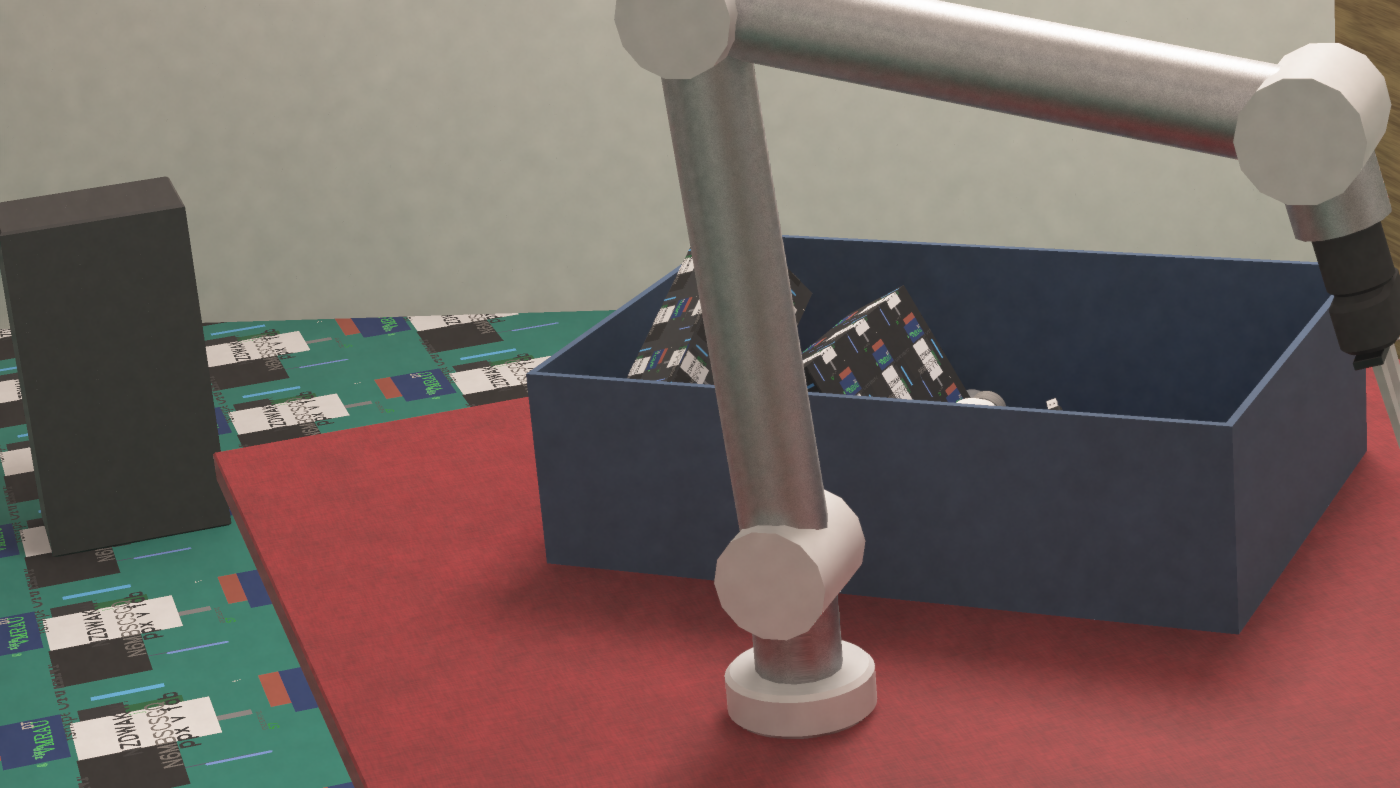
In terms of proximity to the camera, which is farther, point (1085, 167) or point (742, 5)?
point (1085, 167)

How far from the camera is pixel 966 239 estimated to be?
18.148 ft

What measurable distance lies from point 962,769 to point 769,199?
1.398 ft

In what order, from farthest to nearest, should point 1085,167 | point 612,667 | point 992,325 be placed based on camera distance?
point 1085,167
point 992,325
point 612,667

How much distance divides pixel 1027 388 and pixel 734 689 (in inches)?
25.35

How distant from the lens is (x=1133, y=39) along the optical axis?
208.6 centimetres

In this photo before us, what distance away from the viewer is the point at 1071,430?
2417 millimetres

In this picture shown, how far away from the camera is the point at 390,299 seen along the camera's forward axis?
5.750 metres

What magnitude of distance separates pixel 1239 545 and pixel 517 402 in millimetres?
893

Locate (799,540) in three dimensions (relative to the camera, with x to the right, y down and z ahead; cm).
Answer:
(7.1, 10.5, 226.4)

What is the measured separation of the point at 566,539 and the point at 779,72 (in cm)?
292.1

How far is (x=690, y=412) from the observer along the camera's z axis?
2.558 m

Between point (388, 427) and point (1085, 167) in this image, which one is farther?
point (1085, 167)

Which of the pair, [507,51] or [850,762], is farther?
[507,51]

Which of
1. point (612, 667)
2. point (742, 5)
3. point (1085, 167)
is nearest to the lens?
point (742, 5)

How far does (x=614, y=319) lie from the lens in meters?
2.739

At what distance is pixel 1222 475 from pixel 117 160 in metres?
3.700

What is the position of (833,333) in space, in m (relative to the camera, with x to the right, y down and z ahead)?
(0.114, -0.051, 2.688)

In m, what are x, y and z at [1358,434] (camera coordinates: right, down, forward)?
(0.567, 0.035, 2.719)

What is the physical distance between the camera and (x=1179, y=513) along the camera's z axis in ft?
7.879

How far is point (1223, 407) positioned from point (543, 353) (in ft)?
9.182

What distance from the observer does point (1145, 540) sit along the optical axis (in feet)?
7.945

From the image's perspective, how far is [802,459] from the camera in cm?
226.9
